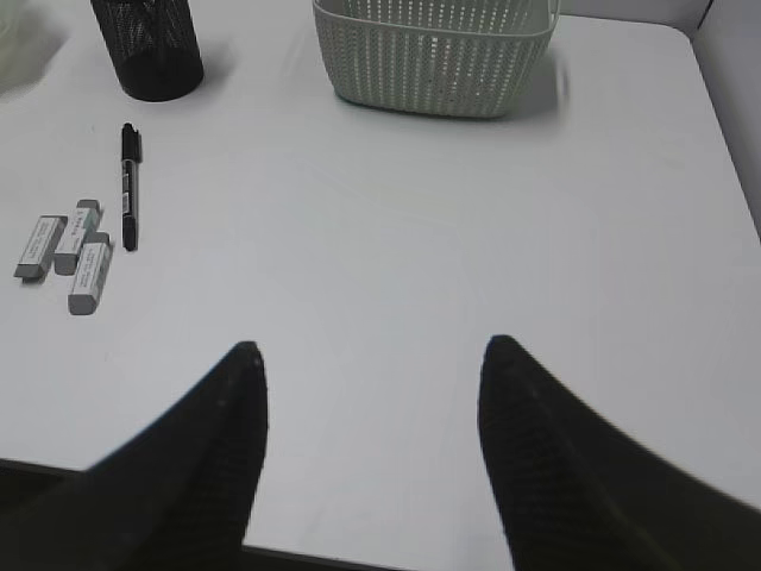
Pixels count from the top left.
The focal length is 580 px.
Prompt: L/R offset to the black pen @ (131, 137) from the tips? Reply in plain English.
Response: Just about 7.8 inches left.

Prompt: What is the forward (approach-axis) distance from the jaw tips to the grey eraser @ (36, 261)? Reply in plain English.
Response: It's 10.9 inches.

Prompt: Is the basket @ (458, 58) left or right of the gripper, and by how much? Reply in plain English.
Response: Around 2.9 inches right.

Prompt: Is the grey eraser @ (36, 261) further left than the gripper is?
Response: yes

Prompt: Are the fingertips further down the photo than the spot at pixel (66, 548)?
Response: No.

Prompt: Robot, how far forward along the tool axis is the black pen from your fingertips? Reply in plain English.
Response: 15.7 inches forward.

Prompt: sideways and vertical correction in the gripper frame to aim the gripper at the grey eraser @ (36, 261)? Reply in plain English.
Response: It's 9.1 inches left and 3.7 inches down.

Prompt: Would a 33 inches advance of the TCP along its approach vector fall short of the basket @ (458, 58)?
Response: no

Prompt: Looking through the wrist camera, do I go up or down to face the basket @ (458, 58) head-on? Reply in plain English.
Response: Nudge it up.

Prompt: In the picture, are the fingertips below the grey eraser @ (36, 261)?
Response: Yes.

